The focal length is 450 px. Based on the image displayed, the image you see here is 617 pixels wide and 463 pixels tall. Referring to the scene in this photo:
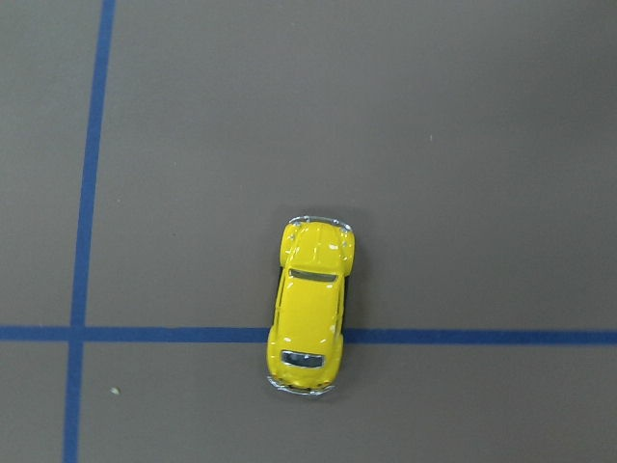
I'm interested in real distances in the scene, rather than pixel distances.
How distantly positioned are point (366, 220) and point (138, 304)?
0.166 meters

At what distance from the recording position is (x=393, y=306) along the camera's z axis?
301 millimetres

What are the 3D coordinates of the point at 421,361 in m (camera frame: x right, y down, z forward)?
(0.075, 0.084, 0.296)

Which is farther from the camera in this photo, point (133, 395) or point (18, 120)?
point (18, 120)

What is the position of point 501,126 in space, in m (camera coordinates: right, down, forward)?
(0.138, -0.076, 0.318)

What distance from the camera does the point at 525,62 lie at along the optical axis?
0.325 meters

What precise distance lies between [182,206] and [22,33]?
0.183 m

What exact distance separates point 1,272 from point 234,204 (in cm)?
16.7

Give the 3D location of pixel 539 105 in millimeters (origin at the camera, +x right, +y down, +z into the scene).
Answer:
(165, -92, 320)

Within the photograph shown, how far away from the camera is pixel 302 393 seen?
28.8cm

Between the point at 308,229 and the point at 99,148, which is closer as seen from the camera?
the point at 308,229

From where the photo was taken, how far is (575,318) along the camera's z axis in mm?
298

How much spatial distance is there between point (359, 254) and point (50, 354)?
0.218m

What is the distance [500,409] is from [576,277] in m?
0.102

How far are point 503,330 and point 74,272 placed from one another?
11.52 inches

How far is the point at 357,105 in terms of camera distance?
1.056 ft

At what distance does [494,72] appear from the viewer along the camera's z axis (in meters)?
0.325

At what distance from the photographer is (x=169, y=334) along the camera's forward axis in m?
0.300

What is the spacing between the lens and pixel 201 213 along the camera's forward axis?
31.2 centimetres

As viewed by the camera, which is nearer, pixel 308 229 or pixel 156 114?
pixel 308 229

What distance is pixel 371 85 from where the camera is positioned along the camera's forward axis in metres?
0.324
